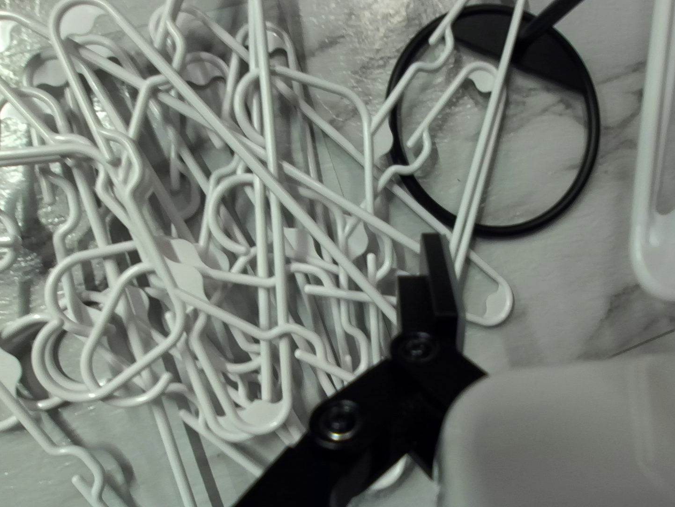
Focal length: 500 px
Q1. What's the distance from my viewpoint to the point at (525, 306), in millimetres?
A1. 351 mm

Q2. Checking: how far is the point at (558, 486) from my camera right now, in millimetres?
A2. 60 mm

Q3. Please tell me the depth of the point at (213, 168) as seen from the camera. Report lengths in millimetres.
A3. 316 mm

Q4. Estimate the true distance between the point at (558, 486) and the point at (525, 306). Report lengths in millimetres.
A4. 311 mm

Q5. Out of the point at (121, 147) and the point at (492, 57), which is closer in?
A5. the point at (121, 147)

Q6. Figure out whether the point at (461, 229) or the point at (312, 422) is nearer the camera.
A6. the point at (312, 422)

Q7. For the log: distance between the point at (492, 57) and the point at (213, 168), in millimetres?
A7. 208 mm

